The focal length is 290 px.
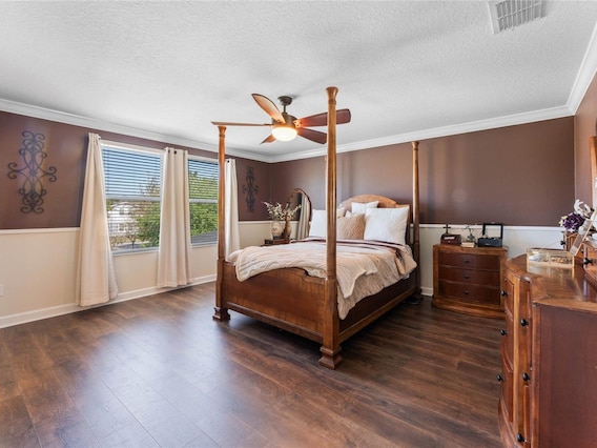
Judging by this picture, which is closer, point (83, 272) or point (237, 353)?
point (237, 353)

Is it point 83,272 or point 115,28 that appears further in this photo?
point 83,272

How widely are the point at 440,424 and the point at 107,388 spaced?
7.07 feet

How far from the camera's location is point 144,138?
4.25 m

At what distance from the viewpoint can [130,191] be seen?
4.18m

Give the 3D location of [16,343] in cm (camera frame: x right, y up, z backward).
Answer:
(-256, -109, -278)

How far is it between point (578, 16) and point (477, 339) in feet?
8.20

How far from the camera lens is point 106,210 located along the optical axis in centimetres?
386

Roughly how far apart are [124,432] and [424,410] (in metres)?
1.72

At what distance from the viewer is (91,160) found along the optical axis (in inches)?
145

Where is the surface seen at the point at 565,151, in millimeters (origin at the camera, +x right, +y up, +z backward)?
(3004, 808, -3146)

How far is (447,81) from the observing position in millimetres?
2585

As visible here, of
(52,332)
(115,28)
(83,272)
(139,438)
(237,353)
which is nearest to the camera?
(139,438)

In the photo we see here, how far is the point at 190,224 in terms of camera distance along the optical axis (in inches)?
189

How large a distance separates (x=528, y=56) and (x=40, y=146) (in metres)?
4.84

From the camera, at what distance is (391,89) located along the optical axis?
9.07ft

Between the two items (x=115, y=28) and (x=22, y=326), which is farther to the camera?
(x=22, y=326)

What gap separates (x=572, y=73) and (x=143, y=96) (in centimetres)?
393

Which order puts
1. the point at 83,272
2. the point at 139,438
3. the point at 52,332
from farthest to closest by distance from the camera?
the point at 83,272 → the point at 52,332 → the point at 139,438

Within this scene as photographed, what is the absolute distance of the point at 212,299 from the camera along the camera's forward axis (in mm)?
4015

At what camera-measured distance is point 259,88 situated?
2.76m

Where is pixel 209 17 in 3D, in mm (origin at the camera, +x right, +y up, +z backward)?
(-544, 1274, -1828)

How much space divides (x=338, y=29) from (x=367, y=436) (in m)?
2.44
